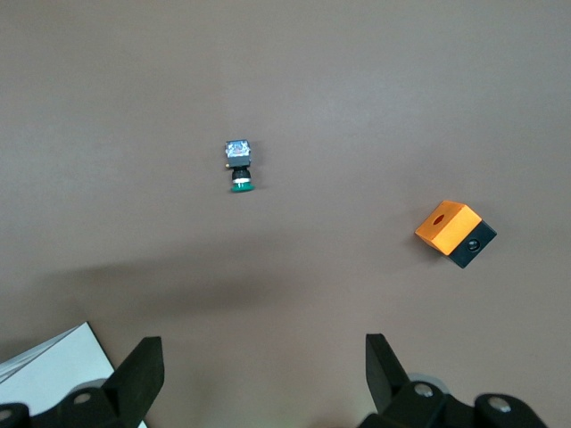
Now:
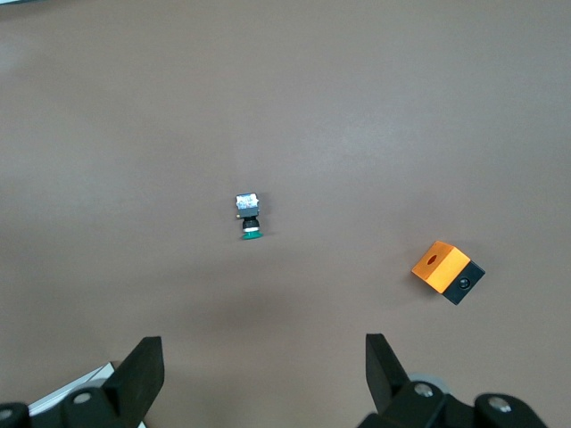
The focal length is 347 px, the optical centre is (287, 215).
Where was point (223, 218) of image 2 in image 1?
[211, 168]
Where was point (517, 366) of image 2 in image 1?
[519, 336]
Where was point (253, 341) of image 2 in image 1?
[241, 304]
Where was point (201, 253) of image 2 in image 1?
[185, 207]
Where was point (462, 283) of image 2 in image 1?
[471, 244]
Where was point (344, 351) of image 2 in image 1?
[339, 316]
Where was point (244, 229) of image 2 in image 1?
[234, 180]
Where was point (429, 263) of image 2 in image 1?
[435, 223]
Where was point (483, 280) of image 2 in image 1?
[494, 242]
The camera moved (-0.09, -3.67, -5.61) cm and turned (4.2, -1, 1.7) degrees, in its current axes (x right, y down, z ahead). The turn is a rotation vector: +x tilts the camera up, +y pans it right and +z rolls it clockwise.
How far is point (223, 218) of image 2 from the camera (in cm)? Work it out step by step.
Same point in image 1: (211, 168)
Lens distortion: small
With the camera's turn undone = (211, 168) rotated by (-4.2, 1, -1.7) degrees = (217, 196)
Shift in y = 196 - 218 = -22 px
Pixels from centre = 196 - 215 = -19 px
Depth = (focal length · move down - pixels from centre · move ahead) / shift = (347 · (-3.67) - (-19) · (-5.61)) / (-22) = (-1273.49 - 106.59) / (-22) = -1380.08 / (-22) = 62.7 cm
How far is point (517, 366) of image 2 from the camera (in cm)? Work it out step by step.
Same point in image 1: (519, 336)
Lens distortion: small
With the camera's turn undone = (519, 336) rotated by (-4.2, 1, -1.7) degrees = (539, 360)
Shift in x = 539 - 517 = 22 px
Pixels from centre = 539 - 287 = 252 px
Depth = (focal length · move right - pixels from centre · move ahead) / shift = (347 · (-0.09) - 252 · (-5.61)) / 22 = (-31.23 - (-1413.72)) / 22 = 1382.49 / 22 = 62.8 cm
